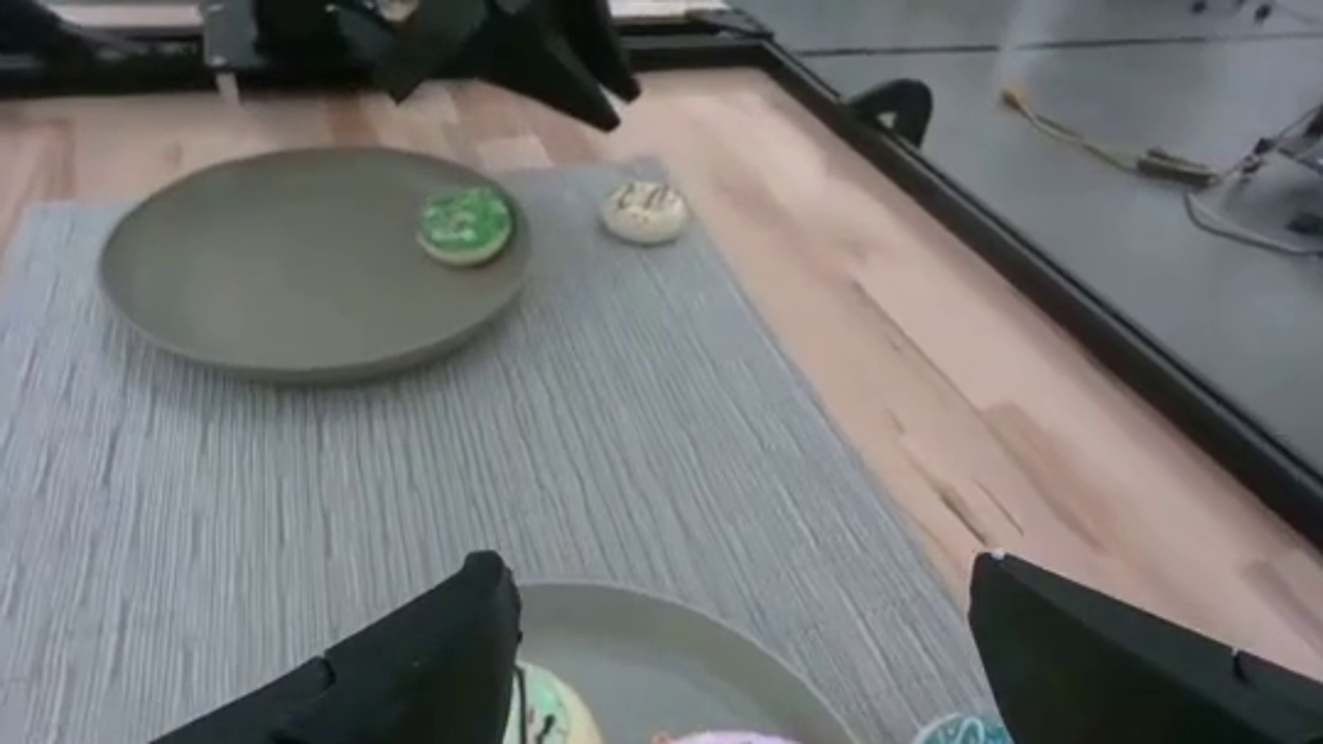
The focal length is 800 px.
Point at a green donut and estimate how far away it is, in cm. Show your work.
Pixel: (467, 224)
Edges: (418, 227), (514, 227)
Size in pixels = 514 - 418 = 96 px
Real size ≈ 4.9 cm
Depth = focal length × real size / size in pixels = 800 × 4.9 / 96 = 40.8 cm
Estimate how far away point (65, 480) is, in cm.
29.6
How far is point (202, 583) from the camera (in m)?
0.271
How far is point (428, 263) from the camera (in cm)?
41.3
